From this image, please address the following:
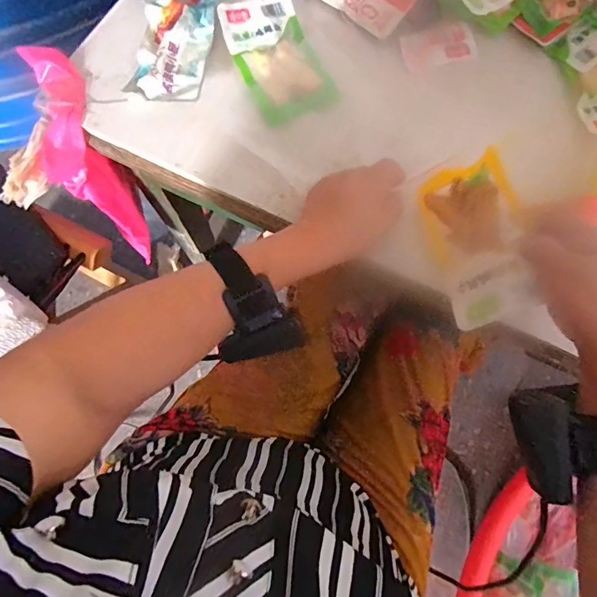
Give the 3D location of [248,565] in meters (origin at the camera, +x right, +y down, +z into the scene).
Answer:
(-0.024, 0.129, 0.221)

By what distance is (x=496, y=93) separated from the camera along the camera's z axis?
0.43 m

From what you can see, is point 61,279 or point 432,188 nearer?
point 432,188

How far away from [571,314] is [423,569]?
0.939 ft

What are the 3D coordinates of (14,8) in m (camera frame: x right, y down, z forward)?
(-0.441, -0.452, 0.676)

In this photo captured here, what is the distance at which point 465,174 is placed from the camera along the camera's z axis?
36.0 cm

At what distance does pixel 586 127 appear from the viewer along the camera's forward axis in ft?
1.33

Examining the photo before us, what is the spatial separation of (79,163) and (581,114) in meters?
0.51

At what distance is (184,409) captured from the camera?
1.478 ft

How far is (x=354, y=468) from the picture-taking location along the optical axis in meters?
0.45

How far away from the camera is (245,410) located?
1.435 feet

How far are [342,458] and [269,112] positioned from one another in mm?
355

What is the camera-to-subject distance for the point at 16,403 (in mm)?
243

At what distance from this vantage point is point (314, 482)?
1.245 ft

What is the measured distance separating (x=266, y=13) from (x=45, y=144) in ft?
0.86

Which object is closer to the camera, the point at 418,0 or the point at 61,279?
the point at 418,0

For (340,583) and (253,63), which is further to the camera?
(253,63)

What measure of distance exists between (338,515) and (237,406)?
0.452 feet

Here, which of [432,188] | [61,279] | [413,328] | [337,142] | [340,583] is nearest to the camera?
[340,583]

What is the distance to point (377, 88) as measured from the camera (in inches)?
16.83

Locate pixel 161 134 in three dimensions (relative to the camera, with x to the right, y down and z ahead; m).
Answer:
(-0.133, -0.160, 0.421)

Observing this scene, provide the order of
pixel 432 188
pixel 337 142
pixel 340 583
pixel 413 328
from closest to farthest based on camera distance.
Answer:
pixel 340 583 → pixel 432 188 → pixel 337 142 → pixel 413 328

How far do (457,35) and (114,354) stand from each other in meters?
0.45
